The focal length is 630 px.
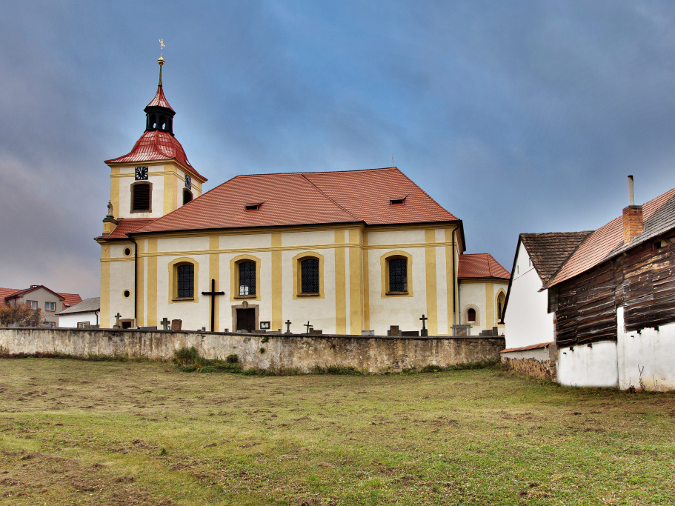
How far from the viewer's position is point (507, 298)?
76.4ft

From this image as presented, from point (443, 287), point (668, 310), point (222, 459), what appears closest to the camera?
point (222, 459)

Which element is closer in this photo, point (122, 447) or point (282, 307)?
point (122, 447)

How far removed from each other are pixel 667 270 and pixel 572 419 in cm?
466

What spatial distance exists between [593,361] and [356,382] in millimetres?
7182

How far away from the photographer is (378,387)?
18.5 meters

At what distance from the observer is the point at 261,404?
48.8 feet

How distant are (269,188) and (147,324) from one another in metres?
9.42

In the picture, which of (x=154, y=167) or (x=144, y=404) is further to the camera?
(x=154, y=167)

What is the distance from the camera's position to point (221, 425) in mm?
11651

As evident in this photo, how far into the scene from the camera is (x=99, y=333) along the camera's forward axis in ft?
82.3

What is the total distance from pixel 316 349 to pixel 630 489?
634 inches

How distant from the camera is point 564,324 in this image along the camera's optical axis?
17784 millimetres

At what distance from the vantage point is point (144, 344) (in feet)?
80.2

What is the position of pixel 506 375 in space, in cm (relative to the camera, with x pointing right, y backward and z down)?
(525, -1941, 382)

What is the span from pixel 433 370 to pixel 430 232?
1046 cm

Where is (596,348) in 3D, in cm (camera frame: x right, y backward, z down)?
(656, -1579, 242)

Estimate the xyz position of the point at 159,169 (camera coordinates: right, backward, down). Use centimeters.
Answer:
(-1010, -3592, -476)

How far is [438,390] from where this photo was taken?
55.9 ft

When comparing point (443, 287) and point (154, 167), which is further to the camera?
point (154, 167)

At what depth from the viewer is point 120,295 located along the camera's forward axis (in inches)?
1299

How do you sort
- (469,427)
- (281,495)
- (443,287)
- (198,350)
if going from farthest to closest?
(443,287)
(198,350)
(469,427)
(281,495)

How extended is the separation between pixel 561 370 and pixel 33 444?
43.5 ft
